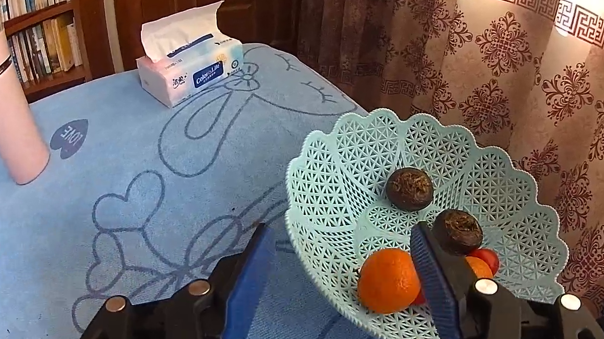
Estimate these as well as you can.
> the dark brown wrinkled fruit @ x=409, y=187, width
~0.04 m
> In the actual world, the dark brown wrinkled fruit @ x=409, y=187 is how far from the tissue box @ x=205, y=61?
~0.28 m
